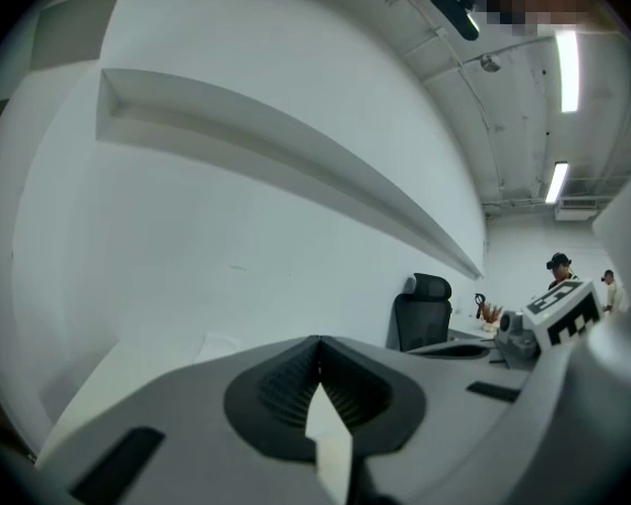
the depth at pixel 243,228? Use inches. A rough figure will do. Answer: about 19 inches
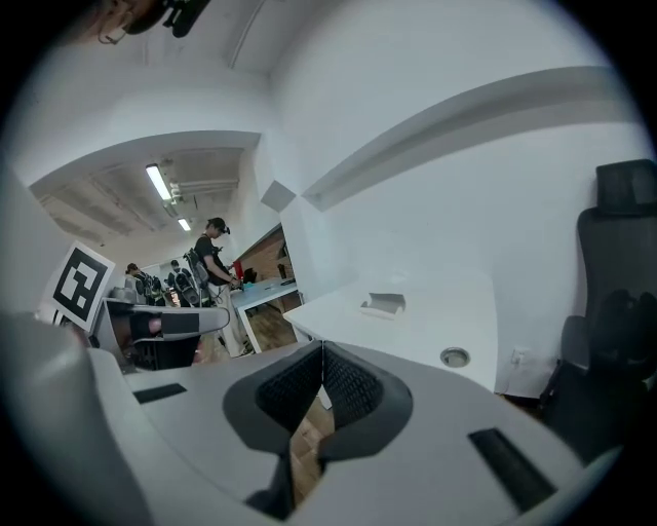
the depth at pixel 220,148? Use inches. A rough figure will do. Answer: about 76 inches
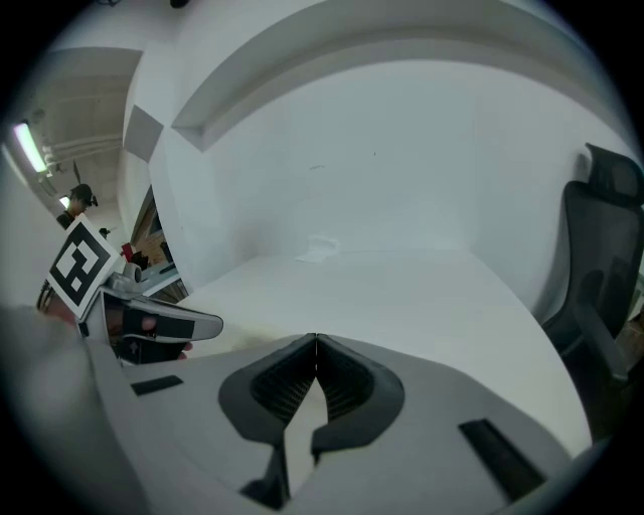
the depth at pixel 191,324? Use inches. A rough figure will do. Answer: about 5 inches
